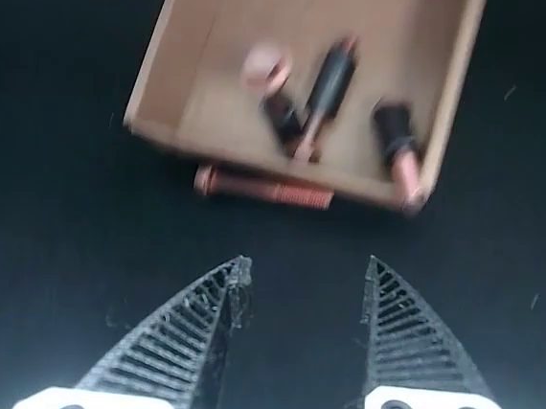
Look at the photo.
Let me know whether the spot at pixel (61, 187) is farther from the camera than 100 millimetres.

Yes.

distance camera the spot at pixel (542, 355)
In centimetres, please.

19.6 centimetres.

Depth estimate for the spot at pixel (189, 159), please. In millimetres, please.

259 millimetres.

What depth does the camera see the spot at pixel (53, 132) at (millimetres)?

292 millimetres.

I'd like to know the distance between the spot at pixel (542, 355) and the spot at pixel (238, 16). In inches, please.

10.0 inches.

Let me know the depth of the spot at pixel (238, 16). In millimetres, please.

279 millimetres.

